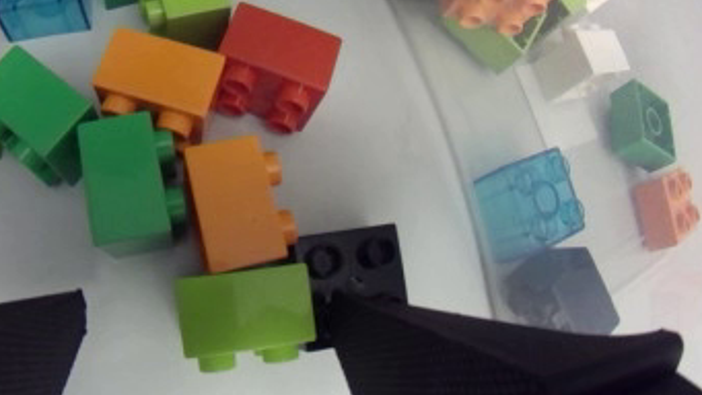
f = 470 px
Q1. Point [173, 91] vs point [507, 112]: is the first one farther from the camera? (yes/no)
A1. No.

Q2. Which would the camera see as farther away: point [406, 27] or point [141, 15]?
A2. Point [406, 27].

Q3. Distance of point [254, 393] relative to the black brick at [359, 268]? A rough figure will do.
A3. Roughly 5 centimeters.

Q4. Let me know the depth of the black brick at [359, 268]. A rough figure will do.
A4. Roughly 12 centimeters.

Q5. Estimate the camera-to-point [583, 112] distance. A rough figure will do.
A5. Roughly 10 centimeters.

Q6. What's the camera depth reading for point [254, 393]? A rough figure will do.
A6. Roughly 13 centimeters.

